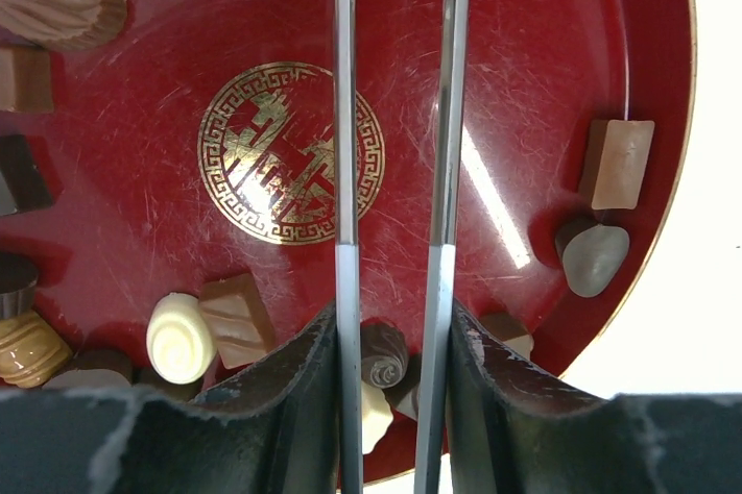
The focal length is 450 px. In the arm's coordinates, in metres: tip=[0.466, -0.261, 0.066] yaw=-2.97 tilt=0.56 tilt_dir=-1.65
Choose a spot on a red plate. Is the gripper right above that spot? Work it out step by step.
Red plate: pixel (176, 100)
Spot straight below the gripper: (378, 253)
Offset right in the image ≈ -0.070 m
Offset up in the image ≈ 0.063 m
Image right, in the arm's axes = (cos(yaw), sin(yaw)) = (cos(-2.97), sin(-2.97)) = (-0.985, -0.171)
Image up, in the arm's axes = (-sin(yaw), cos(yaw)) = (0.171, -0.985)
Move = offset right × image right + offset up × image up = -0.070 × (-0.985, -0.171) + 0.063 × (0.171, -0.985) = (0.080, -0.050) m
New position = tip + move = (0.466, -0.261) + (0.080, -0.050) = (0.546, -0.311) m
Distance to move = √(0.080² + (-0.050)²) = 0.094 m
Lined up (within 0.02 m)? 0.094 ≥ 0.02, so no
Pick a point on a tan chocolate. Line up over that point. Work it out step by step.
Tan chocolate: pixel (619, 140)
Spot straight below the gripper: (378, 253)
Offset right in the image ≈ 0.094 m
Offset up in the image ≈ 0.047 m
Image right, in the arm's axes = (cos(yaw), sin(yaw)) = (cos(-2.97), sin(-2.97)) = (-0.985, -0.171)
Image up, in the arm's axes = (-sin(yaw), cos(yaw)) = (0.171, -0.985)
Move = offset right × image right + offset up × image up = 0.094 × (-0.985, -0.171) + 0.047 × (0.171, -0.985) = (-0.085, -0.062) m
New position = tip + move = (0.466, -0.261) + (-0.085, -0.062) = (0.381, -0.323) m
Distance to move = √((-0.085)² + (-0.062)²) = 0.105 m
Already lined up (within 0.02 m)? 0.105 ≥ 0.02, so no
